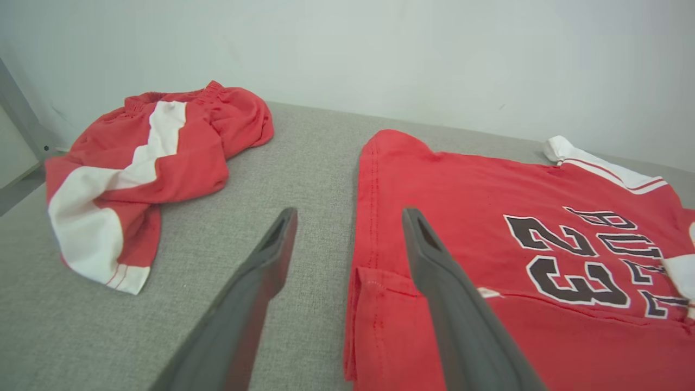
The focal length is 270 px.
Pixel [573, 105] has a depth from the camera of 57.4 cm.
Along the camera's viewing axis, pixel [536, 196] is 27.4 cm out.
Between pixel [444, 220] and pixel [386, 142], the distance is 10.4 cm.
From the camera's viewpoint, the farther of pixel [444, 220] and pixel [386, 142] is pixel [386, 142].
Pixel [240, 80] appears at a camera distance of 55.5 cm.
